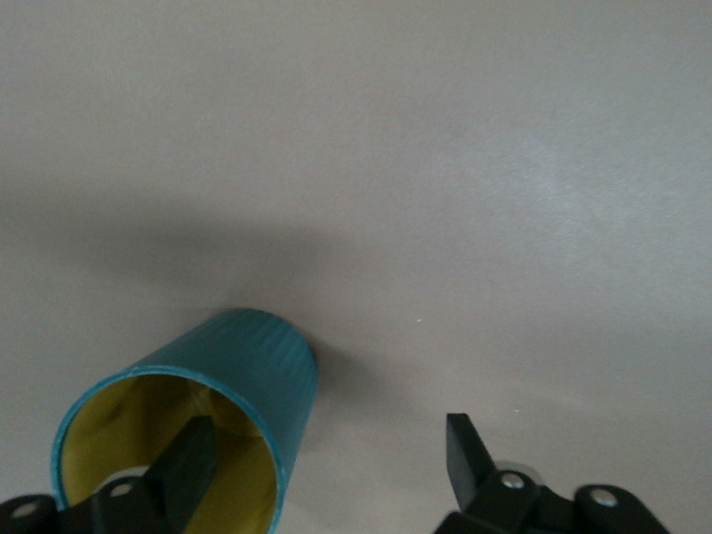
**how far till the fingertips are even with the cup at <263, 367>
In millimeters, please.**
11mm

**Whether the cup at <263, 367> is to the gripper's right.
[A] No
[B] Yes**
[A]

